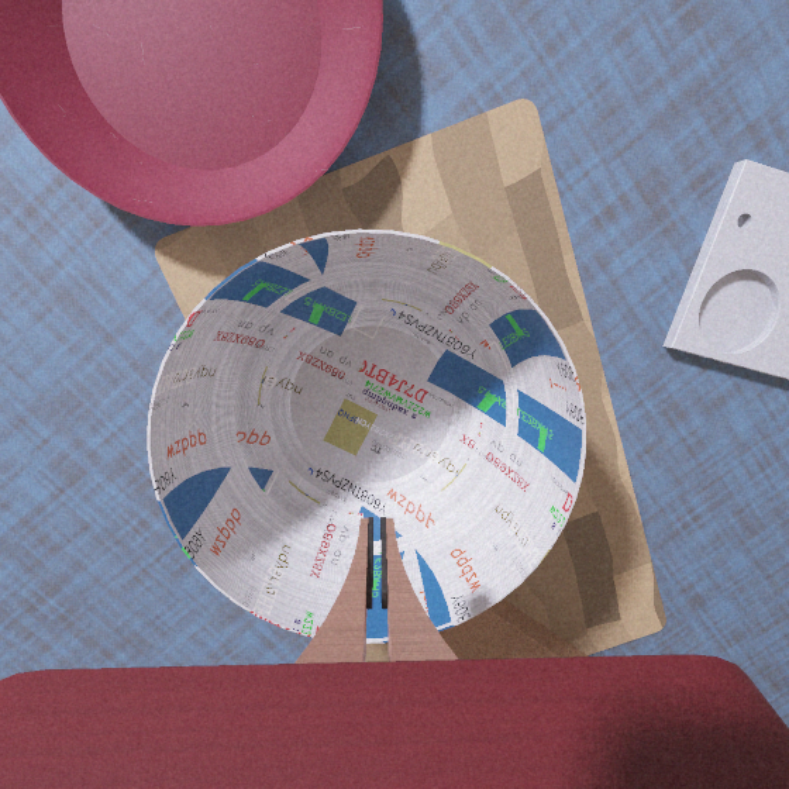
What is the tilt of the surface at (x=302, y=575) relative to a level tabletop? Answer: 76°
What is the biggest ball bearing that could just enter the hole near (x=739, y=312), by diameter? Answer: 5.2 cm
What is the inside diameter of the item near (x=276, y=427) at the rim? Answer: 18.9 cm
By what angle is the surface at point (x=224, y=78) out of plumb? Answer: 90°
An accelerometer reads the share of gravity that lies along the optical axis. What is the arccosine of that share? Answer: 14°
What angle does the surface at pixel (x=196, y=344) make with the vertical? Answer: 7°
